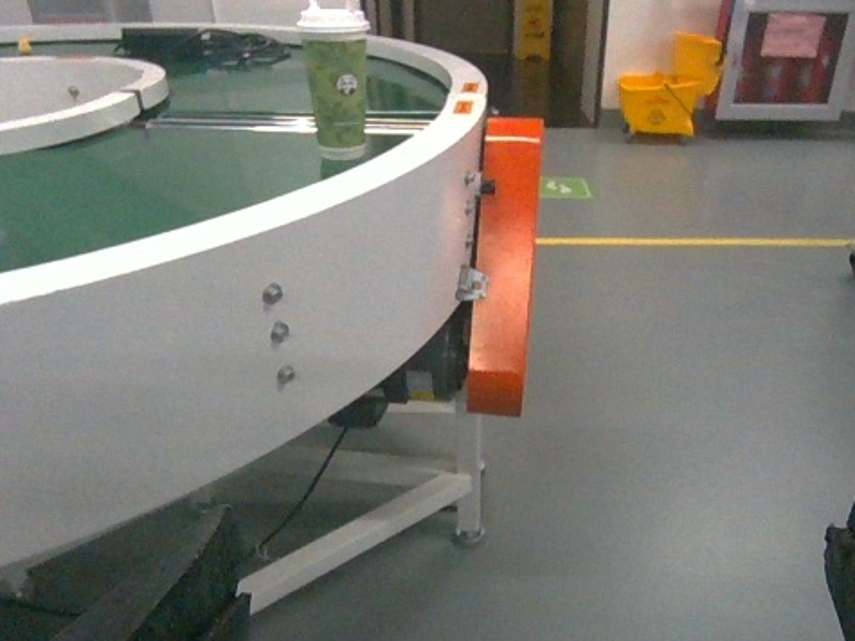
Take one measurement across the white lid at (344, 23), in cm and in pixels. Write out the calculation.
True size ≈ 8.5 cm
Edges: (303, 11), (367, 30)
Size in the image = √((367 - 303)² + (30 - 11)²) = 67 px
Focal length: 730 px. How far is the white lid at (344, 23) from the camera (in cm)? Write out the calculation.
Depth = focal length × true size / size in the image = 730 × 8.5 / 67 = 92.6 cm
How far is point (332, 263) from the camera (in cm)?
73.8
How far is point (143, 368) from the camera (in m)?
0.619
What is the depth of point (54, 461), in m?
0.599
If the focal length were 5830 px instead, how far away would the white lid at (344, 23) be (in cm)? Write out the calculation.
Depth = focal length × true size / size in the image = 5830 × 8.5 / 67 = 739.6 cm
